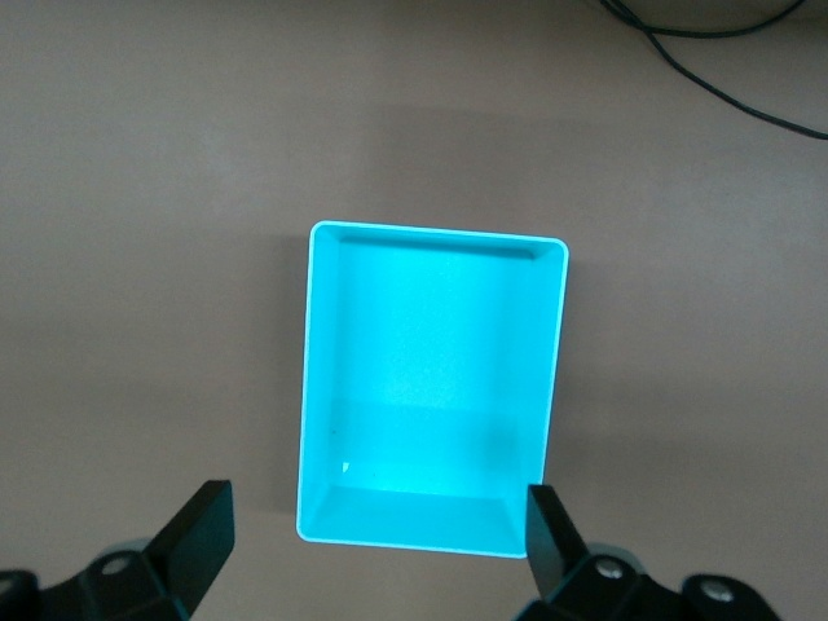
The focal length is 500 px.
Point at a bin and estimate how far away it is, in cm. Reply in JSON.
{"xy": [434, 388], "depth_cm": 58.7}
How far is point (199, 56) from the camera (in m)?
0.55
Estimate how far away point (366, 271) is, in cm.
57.3
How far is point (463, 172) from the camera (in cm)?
55.8
